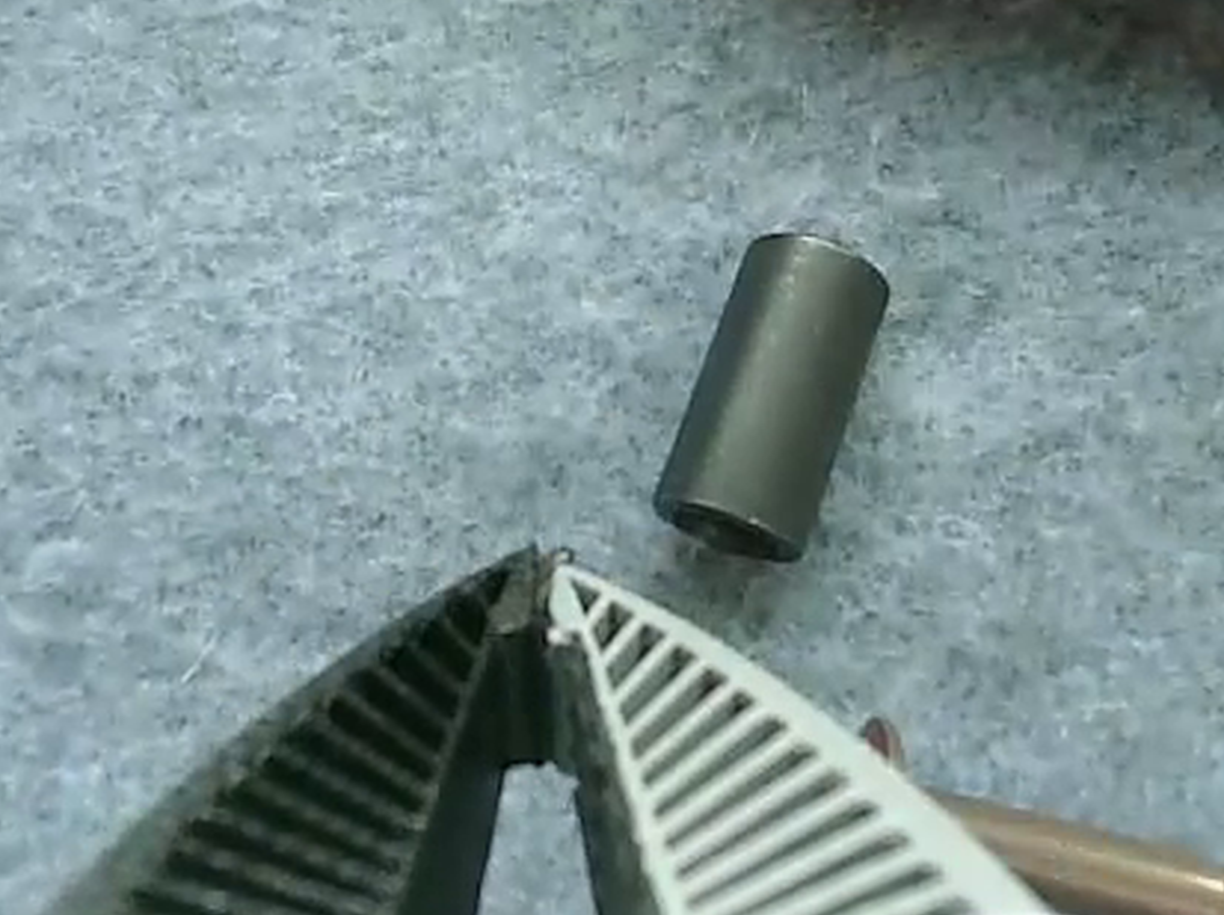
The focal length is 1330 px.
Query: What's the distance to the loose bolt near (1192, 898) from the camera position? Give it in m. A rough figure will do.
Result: 0.14 meters
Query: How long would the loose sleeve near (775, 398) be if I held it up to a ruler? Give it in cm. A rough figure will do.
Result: 4 centimeters
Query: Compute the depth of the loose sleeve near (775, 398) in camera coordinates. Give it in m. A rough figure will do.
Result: 0.15 meters
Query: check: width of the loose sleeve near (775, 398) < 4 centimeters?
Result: yes
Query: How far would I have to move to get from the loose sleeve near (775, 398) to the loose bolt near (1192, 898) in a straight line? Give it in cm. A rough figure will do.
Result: 7 centimeters
